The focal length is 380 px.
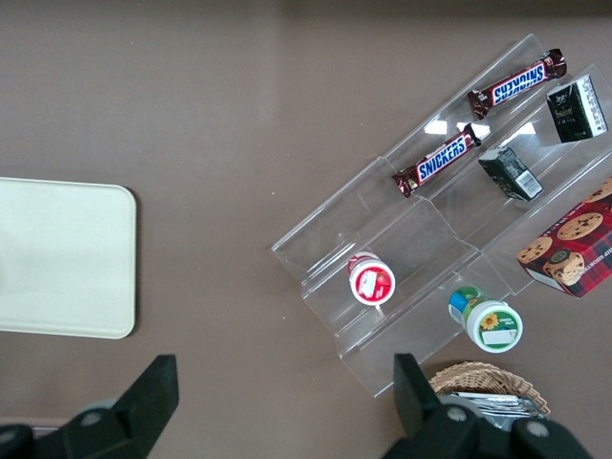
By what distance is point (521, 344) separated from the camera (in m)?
0.614

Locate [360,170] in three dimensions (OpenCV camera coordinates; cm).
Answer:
(7.7, -8.8, 59.6)

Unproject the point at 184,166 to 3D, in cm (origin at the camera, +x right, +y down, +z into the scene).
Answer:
(-20.4, -9.6, 60.6)

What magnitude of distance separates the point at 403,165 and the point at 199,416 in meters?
0.544

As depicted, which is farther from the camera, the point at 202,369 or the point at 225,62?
the point at 202,369

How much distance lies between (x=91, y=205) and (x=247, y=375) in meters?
0.380

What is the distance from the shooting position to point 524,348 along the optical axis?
61.4cm

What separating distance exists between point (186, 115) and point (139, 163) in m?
0.109

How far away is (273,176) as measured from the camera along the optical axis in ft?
1.977

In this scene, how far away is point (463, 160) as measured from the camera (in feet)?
1.886

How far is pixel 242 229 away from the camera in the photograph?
61.4 centimetres

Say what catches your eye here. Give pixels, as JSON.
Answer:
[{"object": "clear stepped stand", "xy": [421, 239]}]

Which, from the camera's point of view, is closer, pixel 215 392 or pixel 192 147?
pixel 192 147

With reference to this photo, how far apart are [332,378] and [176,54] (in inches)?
22.66

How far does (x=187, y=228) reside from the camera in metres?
0.617

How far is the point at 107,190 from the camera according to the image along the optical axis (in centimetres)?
61.2

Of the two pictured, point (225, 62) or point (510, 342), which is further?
point (225, 62)

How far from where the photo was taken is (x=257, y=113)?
0.591 meters
